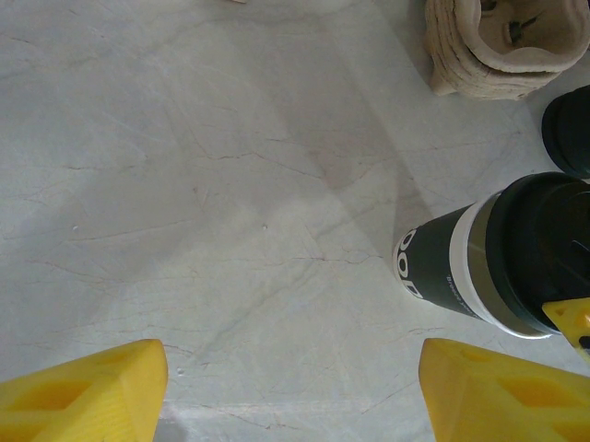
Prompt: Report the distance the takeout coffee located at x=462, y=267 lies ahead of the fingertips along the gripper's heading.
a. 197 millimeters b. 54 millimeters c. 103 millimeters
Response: c. 103 millimeters

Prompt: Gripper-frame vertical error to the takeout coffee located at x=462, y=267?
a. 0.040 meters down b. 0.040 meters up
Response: a. 0.040 meters down

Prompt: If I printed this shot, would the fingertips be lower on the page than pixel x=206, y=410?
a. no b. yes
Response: a. no

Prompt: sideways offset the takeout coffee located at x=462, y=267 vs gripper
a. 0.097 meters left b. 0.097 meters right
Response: b. 0.097 meters right

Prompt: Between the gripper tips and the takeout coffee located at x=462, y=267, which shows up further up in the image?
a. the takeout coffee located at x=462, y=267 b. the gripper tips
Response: a. the takeout coffee located at x=462, y=267

